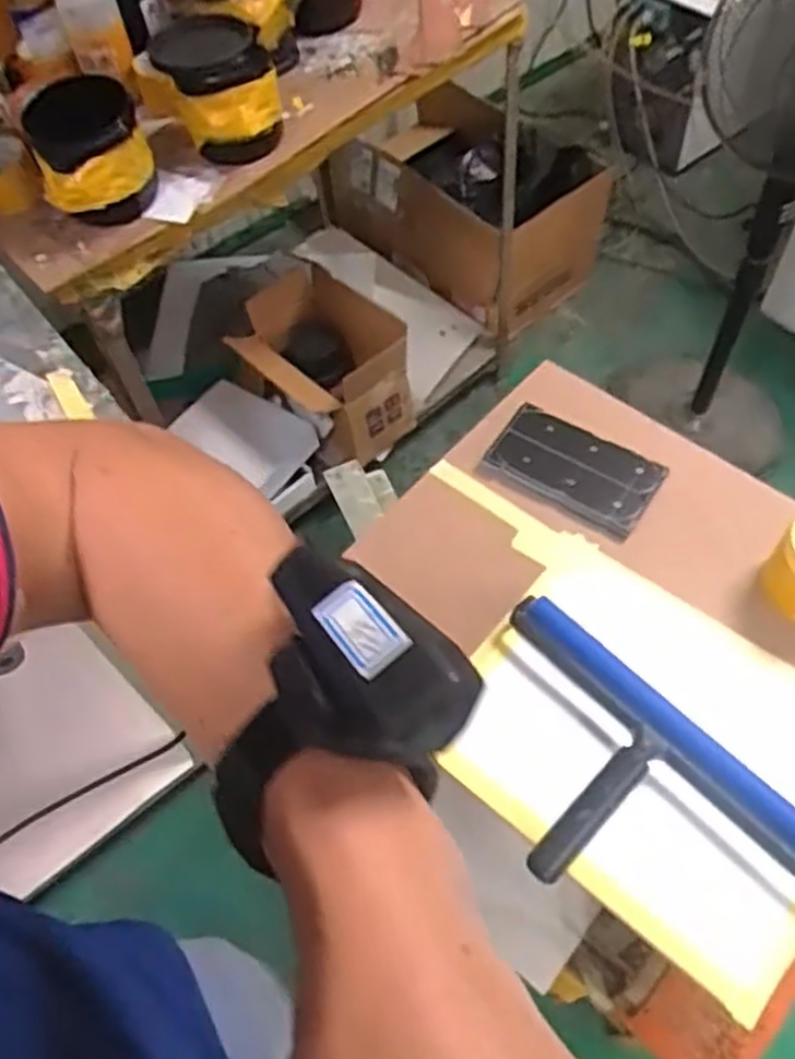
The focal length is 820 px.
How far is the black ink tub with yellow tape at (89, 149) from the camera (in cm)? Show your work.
Edge pixels: (64, 78), (116, 225)
Actual size ~ 17.5 cm
Apparent size = sqrt((116 - 64)**2 + (225 - 78)**2) = 156 px
Distance = focal length * actual size / apparent size = 820 * 17.5 / 156 = 92.0 cm
